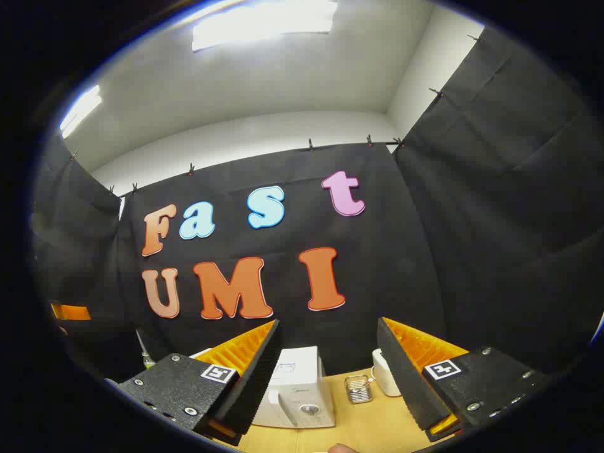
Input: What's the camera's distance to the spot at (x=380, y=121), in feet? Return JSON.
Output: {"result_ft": 6.1}
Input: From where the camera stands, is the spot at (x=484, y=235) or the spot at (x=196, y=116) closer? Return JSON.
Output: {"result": "spot at (x=484, y=235)"}
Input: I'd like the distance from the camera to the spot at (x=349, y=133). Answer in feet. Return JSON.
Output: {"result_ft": 5.9}
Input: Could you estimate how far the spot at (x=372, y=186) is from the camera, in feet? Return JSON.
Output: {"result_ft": 3.1}
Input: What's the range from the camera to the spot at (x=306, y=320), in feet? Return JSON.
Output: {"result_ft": 2.3}
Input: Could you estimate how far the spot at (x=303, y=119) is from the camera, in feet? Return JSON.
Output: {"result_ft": 6.1}
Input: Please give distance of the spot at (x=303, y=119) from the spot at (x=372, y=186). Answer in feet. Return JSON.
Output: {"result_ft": 4.8}
